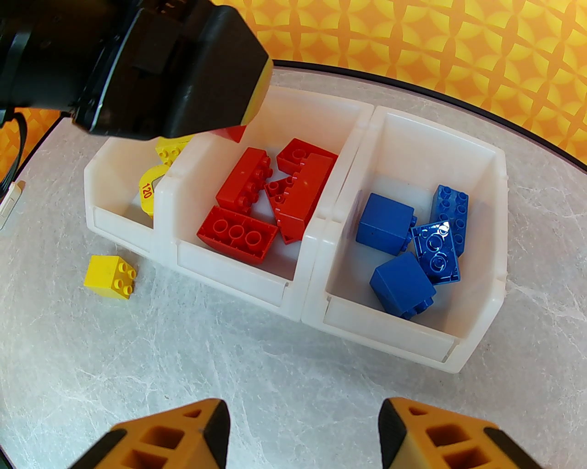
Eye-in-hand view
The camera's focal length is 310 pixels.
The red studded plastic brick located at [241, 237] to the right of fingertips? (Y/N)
N
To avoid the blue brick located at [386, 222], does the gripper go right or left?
left
